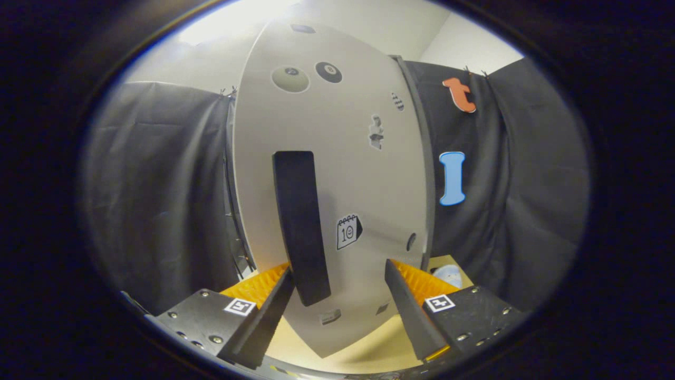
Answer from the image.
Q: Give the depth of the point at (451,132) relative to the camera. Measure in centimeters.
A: About 74.3cm.
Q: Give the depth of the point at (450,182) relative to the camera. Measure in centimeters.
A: About 80.8cm.
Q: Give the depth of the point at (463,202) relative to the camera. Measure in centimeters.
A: About 81.5cm.
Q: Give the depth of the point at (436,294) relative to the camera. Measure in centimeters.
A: About 7.8cm.
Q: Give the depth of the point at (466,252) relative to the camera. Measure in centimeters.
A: About 87.1cm.
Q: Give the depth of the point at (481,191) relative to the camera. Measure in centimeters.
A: About 77.4cm.
